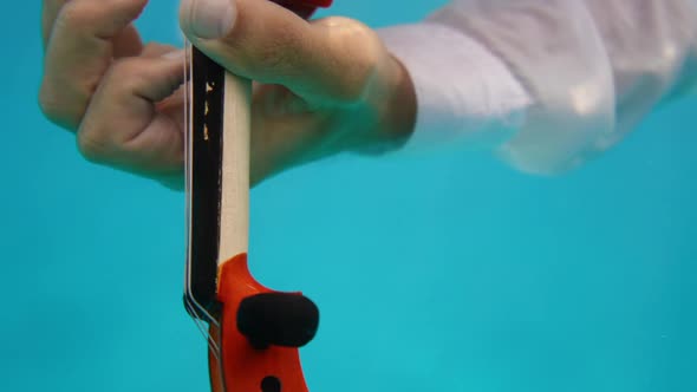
the depth at the black fingerboard?
[1] 0.335 meters
[2] 0.711 meters
-> [1]
